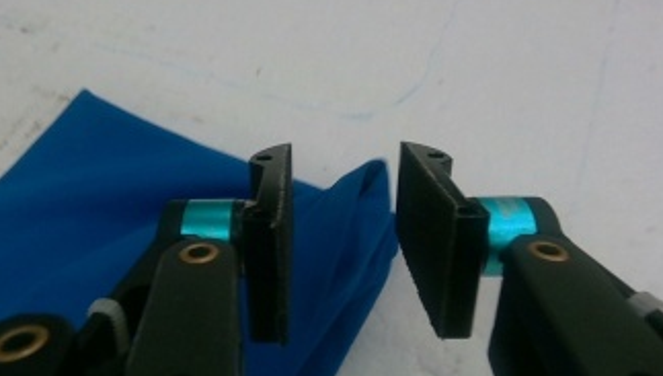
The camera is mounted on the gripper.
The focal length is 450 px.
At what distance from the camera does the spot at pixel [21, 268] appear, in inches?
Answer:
6.5 in.
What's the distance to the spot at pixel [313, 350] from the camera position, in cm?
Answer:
13.9 cm.
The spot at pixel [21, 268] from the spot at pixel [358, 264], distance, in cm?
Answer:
13.0 cm.
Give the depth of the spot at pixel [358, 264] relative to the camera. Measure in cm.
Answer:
14.5 cm.
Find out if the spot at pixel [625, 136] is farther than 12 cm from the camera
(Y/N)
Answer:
Y.
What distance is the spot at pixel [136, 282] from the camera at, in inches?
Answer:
2.7 in.
